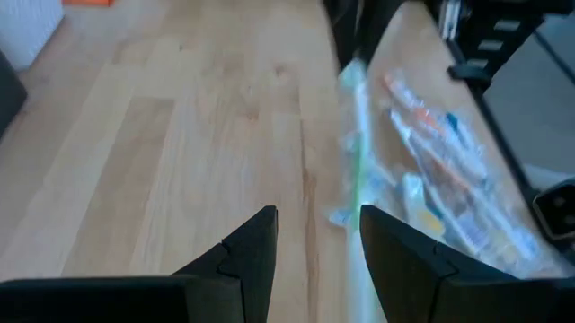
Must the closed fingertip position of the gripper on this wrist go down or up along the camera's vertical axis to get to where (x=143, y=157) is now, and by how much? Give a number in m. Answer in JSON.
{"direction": "up", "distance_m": 0.026}

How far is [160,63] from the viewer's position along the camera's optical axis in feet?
1.162

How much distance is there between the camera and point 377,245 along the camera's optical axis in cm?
8.8

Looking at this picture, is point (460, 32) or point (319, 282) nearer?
point (319, 282)

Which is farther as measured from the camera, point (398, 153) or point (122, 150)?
point (398, 153)

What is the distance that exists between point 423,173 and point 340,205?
8.8cm

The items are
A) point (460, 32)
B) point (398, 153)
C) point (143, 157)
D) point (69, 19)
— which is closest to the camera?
point (143, 157)

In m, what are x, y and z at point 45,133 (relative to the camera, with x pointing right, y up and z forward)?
(-0.240, 0.031, 0.282)

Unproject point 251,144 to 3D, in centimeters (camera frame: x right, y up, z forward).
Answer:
(-4.0, 2.0, 30.0)

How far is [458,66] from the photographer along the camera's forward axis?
0.404 metres

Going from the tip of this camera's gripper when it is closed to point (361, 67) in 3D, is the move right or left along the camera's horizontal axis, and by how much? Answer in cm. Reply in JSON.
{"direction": "right", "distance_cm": 3.7}

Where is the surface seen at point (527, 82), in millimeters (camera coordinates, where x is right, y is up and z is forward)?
(1483, 514, 1792)

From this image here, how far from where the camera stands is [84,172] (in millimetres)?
263

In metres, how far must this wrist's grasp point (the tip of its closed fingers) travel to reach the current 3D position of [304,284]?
0.143

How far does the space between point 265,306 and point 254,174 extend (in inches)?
7.94

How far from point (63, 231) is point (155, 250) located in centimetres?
7.7

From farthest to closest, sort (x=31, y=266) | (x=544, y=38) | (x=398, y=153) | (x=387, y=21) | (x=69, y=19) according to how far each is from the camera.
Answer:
(x=544, y=38), (x=69, y=19), (x=398, y=153), (x=31, y=266), (x=387, y=21)

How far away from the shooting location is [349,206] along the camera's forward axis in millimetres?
272

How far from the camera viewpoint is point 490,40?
0.556 meters

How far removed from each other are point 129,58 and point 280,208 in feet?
0.880

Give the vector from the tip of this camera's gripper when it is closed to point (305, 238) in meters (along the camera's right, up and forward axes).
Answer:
(0.004, -0.045, 0.142)

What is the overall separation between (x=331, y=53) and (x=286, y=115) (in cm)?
13.7

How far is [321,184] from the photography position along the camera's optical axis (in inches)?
11.13

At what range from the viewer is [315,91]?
1.168 ft

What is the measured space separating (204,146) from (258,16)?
0.250 metres

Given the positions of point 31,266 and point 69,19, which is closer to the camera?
point 31,266

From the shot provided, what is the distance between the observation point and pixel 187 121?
309 mm
